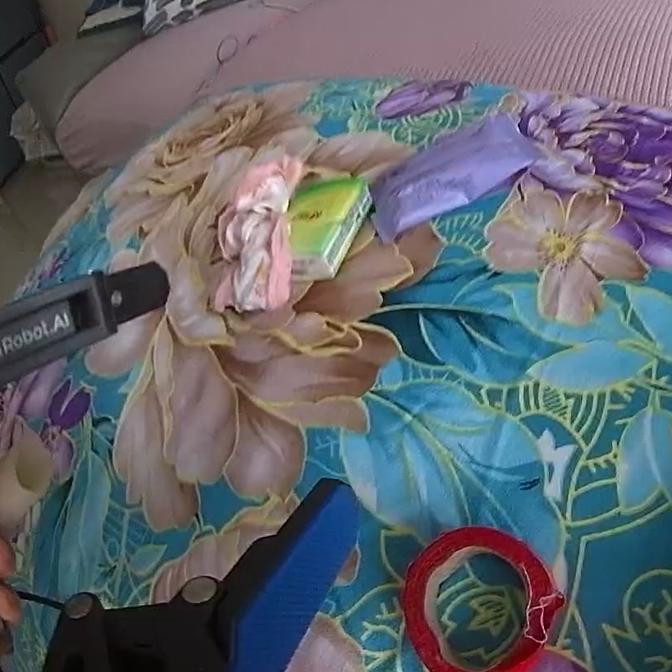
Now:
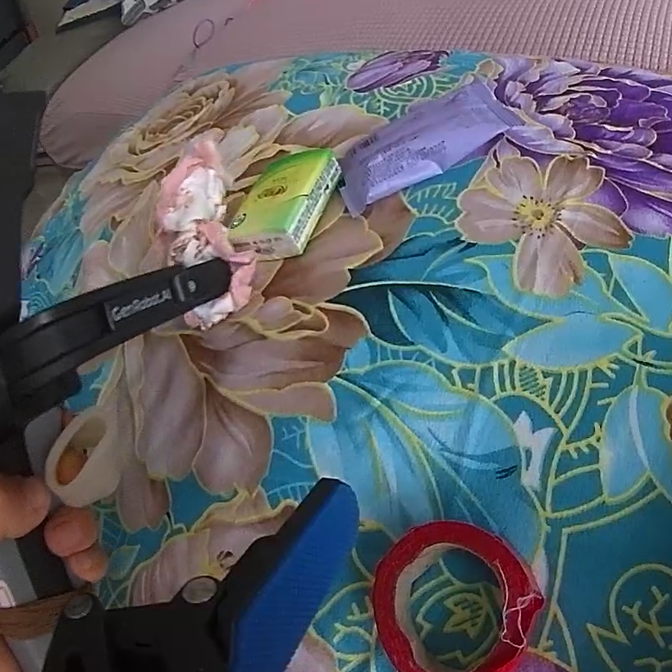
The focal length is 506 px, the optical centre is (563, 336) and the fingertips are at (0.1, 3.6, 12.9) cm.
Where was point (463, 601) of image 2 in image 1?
[487, 602]
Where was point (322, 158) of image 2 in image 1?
[356, 187]
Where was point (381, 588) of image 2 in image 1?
[411, 588]
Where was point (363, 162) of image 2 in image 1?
[393, 192]
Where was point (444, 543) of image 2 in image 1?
[472, 547]
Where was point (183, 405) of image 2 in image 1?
[215, 413]
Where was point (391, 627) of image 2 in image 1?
[420, 624]
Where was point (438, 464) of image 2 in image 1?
[466, 475]
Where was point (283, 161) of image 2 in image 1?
[317, 186]
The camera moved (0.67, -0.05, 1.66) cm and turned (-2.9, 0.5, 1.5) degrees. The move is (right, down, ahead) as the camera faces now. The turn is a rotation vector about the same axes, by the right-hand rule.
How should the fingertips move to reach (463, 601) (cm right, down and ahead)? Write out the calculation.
Match in image 1: (487, 602)
Lens distortion: large, but it mostly cancels out here
Without the rotation = (487, 602) rotated by (2.9, -0.5, -1.5) degrees = (491, 572)
Shift in y = 572 - 601 = -29 px
Pixels from centre = 572 - 336 = 236 px
Depth = (focal length * move down - pixels from centre * move ahead) / shift = (506 * (-0.05) - 236 * 1.66) / (-29) = (-25.3 - 391.76) / (-29) = -417.06 / (-29) = 14.4 cm
Right of the camera ≈ -3.2 cm
Down from the camera ≈ 8.5 cm
Offset = (right, down, depth) - fingertips = (-3.2, 8.5, 14.4) - (0.1, 3.6, 12.9) = (-3.3, 4.9, 1.5) cm
Between the fingers? no
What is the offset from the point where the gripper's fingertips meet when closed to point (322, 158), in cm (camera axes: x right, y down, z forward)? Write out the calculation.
Match in image 1: (356, 187)
Lens distortion: too large to triangulate
Estimated depth ≈ 23.5 cm
Right of the camera ≈ -12.8 cm
Down from the camera ≈ -9.4 cm
Offset = (right, down, depth) - fingertips = (-12.8, -9.4, 23.5) - (0.1, 3.6, 12.9) = (-12.9, -13.0, 10.6) cm
Between the fingers? no
